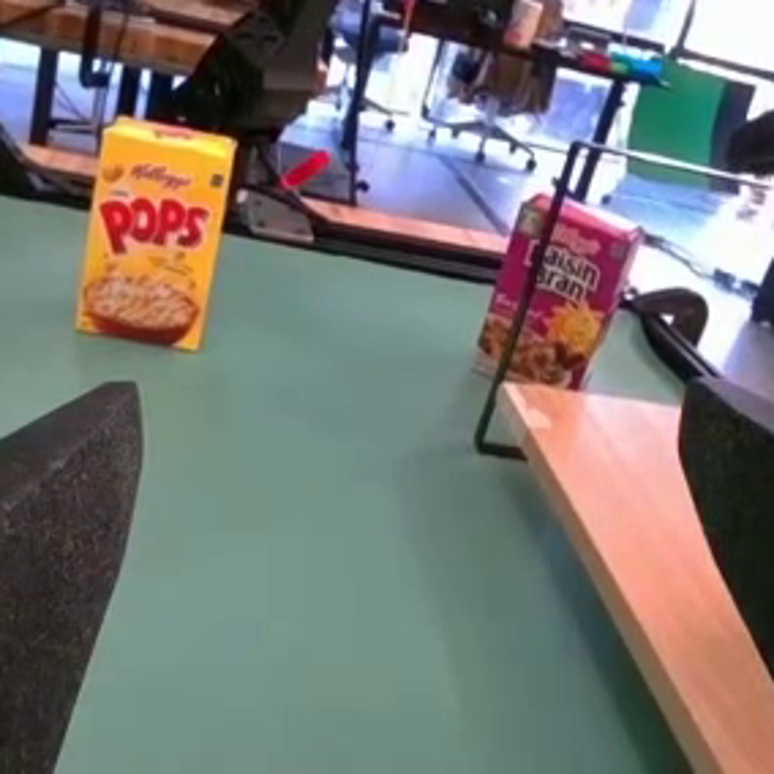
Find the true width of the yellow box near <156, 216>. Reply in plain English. The estimated width of the yellow box near <156, 216> is 0.078 meters.
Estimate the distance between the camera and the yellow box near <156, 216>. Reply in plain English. Seen from the camera, the yellow box near <156, 216> lies at a depth of 0.531 meters.
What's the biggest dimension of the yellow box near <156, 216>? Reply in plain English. The length of the yellow box near <156, 216> is about 0.139 meters.
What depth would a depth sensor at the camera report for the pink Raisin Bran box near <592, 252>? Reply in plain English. The depth at the pink Raisin Bran box near <592, 252> is 0.581 meters.
